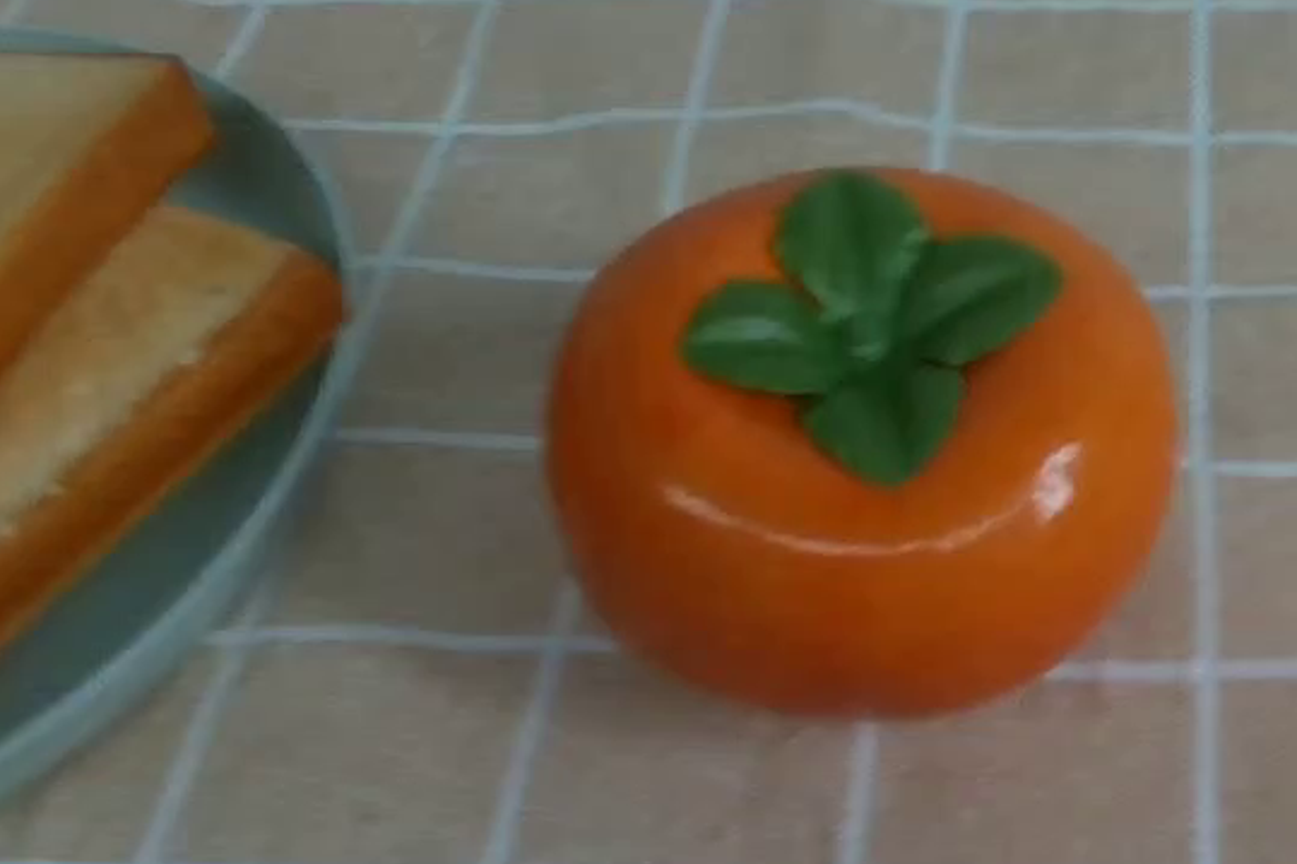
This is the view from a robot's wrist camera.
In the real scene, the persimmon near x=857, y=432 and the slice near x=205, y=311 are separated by 0.112 m, point to point.
